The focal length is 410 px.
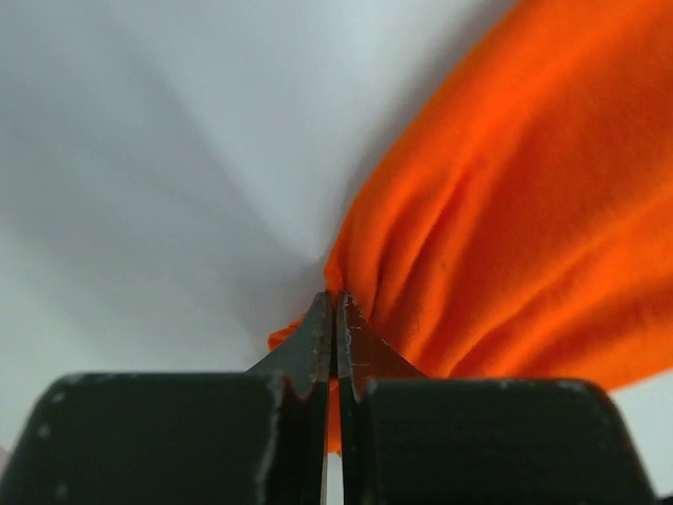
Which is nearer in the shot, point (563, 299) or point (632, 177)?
point (632, 177)

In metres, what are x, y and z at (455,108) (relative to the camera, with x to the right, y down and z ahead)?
(0.034, -0.043, 0.119)

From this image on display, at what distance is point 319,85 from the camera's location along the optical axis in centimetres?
12.3

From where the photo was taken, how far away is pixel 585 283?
14.8 cm

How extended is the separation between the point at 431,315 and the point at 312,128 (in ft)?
0.26

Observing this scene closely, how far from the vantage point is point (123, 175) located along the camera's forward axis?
0.448ft

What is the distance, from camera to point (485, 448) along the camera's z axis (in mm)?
31

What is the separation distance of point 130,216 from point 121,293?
0.114ft

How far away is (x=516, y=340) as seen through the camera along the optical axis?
158mm

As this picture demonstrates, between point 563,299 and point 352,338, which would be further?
point 563,299

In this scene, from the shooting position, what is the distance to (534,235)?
13.8 cm

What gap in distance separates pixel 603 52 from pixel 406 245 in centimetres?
7.9

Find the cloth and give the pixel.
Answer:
[505,231]

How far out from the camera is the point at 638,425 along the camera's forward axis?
197 millimetres

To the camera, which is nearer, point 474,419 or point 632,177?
point 474,419

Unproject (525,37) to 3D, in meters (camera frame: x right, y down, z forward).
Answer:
(0.050, -0.059, 0.110)

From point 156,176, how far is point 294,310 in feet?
0.23

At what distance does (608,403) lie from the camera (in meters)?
0.03
